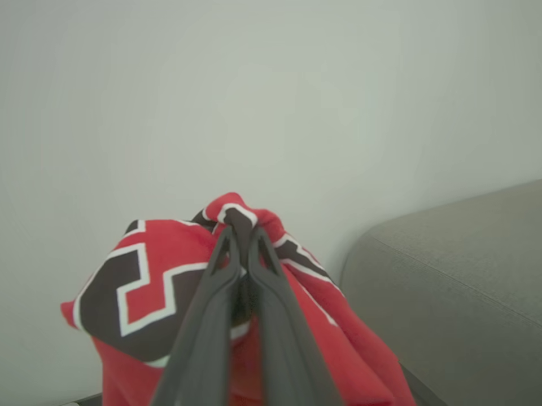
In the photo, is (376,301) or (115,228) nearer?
(115,228)

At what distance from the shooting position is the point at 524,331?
39.0 centimetres

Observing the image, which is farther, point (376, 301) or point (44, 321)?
point (376, 301)

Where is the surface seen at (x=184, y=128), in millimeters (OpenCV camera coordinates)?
(-150, -130, 475)

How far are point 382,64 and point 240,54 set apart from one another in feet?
1.041

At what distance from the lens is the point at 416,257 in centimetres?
54.2

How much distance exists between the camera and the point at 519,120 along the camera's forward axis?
881mm

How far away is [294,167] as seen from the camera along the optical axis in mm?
595

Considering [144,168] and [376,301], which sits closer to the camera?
[144,168]

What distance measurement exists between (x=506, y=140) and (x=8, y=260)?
4.185 feet

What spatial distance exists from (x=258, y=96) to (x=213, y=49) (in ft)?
0.367

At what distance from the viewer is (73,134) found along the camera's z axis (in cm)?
40.4

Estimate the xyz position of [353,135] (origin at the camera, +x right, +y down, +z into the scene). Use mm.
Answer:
(182, -149, 630)

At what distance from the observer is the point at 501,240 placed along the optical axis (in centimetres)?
52.8

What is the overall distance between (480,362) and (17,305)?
0.750 meters

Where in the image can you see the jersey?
[140, 287]

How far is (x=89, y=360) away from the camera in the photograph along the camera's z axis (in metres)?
0.534

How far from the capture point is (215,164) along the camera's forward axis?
0.520m
